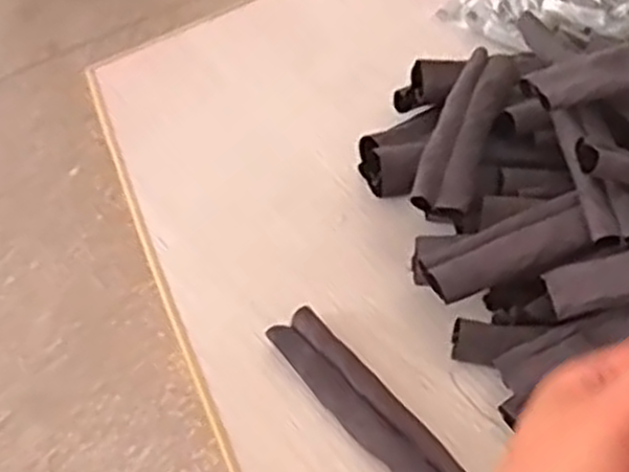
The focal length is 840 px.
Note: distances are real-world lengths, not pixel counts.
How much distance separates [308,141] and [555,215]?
11.06 inches

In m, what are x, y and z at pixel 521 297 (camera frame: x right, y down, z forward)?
(0.128, 0.038, 0.513)

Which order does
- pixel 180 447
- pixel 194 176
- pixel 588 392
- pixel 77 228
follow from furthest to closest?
pixel 77 228 > pixel 180 447 > pixel 194 176 > pixel 588 392

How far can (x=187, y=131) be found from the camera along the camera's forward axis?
73.2 cm

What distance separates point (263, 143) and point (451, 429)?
13.46 inches

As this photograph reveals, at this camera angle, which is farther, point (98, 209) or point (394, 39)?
point (98, 209)

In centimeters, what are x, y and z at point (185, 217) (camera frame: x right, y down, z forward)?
(-11.0, -1.6, 72.7)

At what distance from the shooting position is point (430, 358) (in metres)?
0.514

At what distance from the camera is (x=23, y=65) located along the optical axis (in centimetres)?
196.7

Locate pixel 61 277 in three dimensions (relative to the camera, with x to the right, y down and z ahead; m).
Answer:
(-0.463, 0.077, 1.561)

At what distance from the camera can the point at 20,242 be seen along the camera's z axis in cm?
162.2

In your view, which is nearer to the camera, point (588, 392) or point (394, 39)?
point (588, 392)

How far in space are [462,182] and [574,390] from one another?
21.3 centimetres

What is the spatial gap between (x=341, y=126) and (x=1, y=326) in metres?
0.980

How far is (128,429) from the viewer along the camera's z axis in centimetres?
136.0

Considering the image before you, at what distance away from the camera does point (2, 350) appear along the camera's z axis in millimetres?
1460

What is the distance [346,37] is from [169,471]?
0.822 m

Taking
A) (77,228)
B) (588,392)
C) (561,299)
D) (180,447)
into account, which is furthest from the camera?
(77,228)

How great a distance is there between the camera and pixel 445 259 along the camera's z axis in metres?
0.499

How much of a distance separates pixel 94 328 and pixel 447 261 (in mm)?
1091

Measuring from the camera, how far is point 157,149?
73.0 cm

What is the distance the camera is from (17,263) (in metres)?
1.585

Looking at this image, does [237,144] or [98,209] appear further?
[98,209]
